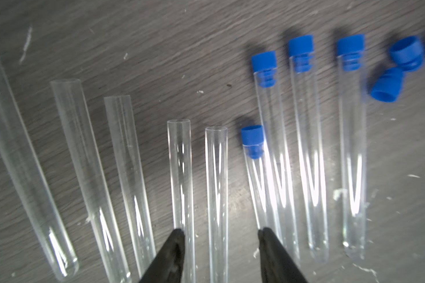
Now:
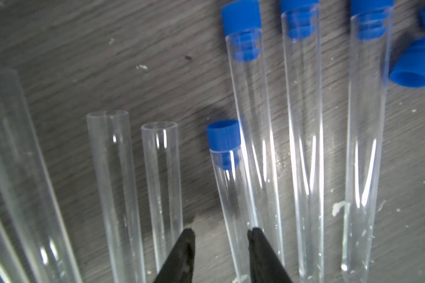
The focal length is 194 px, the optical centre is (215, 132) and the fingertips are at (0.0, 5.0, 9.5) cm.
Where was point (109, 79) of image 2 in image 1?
[180, 99]
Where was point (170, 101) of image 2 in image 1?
[217, 113]
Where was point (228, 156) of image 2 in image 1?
[255, 149]
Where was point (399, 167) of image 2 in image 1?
[385, 162]
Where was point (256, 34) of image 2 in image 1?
[273, 71]
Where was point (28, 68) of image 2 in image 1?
[134, 94]
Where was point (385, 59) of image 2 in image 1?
[362, 84]
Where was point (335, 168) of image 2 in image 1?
[334, 162]
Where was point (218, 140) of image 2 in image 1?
[248, 138]
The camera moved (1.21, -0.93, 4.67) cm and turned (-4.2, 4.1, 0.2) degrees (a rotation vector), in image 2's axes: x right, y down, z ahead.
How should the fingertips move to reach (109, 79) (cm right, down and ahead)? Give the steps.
In image 1: (180, 99)
Lens distortion: small
With the camera's turn undone = (180, 99) rotated by (4.2, -4.1, -0.2) degrees = (165, 84)
Parallax in x = 165 − 109 = 56 px
Pixels from centre = 165 − 215 = -50 px
Depth = (focal length × move right − pixels from centre × move ahead) ÷ parallax = (194 × 1.21 − (-50) × 4.67) ÷ 56 = (234.74 − (-233.5)) ÷ 56 = 468.24 ÷ 56 = 8.4 cm
Right of the camera = (x − centre x) × depth ÷ focal length = (109 − 215) × 8.4 ÷ 194 = -4.6 cm
Down from the camera = (y − centre y) × depth ÷ focal length = (79 − 132) × 8.4 ÷ 194 = -2.3 cm
From the fingertips = (right, down, depth) − fingertips = (-4.6, -2.3, 8.4) − (0.0, 5.0, 9.5) = (-4.6, -7.3, -1.1) cm
Between the fingers? no
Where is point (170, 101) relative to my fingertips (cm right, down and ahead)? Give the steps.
In image 1: (217, 113)
Lens distortion: small
With the camera's turn undone = (217, 113) rotated by (4.2, -4.1, -0.2) degrees = (203, 98)
Parallax in x = 203 − 170 = 33 px
Pixels from centre = 203 − 215 = -12 px
Depth = (focal length × move right − pixels from centre × move ahead) ÷ parallax = (194 × 1.21 − (-12) × 4.67) ÷ 33 = (234.74 − (-56.04)) ÷ 33 = 290.78 ÷ 33 = 8.8 cm
Right of the camera = (x − centre x) × depth ÷ focal length = (170 − 215) × 8.8 ÷ 194 = -2.0 cm
Down from the camera = (y − centre y) × depth ÷ focal length = (101 − 132) × 8.8 ÷ 194 = -1.4 cm
From the fingertips = (right, down, depth) − fingertips = (-2.0, -1.4, 8.8) − (0.0, 5.0, 9.5) = (-2.0, -6.4, -0.7) cm
Between the fingers? no
